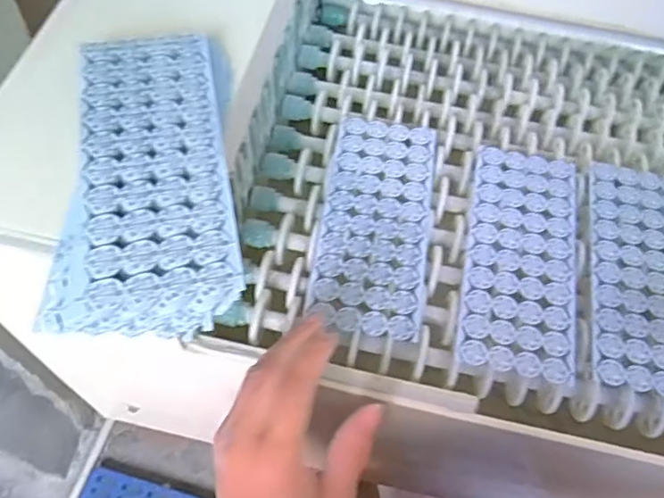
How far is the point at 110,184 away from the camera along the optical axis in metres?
0.332

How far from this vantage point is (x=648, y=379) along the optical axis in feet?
1.322

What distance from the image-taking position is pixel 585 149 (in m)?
0.526

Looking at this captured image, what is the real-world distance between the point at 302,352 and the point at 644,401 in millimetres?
259

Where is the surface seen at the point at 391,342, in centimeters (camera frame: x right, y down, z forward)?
(4.2, 6.5, 41.0)

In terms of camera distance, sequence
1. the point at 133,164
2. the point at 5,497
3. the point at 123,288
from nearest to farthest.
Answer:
the point at 123,288
the point at 133,164
the point at 5,497

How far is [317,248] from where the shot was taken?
0.444 meters

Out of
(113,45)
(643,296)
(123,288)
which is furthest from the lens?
(643,296)

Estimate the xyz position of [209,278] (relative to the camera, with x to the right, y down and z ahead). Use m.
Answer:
(-0.064, 0.015, 0.305)

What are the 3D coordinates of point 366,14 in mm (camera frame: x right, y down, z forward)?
(36, -244, 610)

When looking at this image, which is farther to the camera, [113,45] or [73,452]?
[73,452]

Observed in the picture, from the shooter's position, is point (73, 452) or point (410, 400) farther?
point (73, 452)

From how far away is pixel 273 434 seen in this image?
1.003 ft

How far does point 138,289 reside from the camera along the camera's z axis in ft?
0.984

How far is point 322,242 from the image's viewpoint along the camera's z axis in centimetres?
44.7

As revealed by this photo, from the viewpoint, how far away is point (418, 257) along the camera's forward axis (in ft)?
1.452

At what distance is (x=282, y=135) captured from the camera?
20.53 inches

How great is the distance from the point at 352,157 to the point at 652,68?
345mm

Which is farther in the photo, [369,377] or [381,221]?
[381,221]

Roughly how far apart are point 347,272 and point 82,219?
0.622 feet

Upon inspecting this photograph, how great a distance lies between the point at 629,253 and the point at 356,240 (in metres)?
0.214
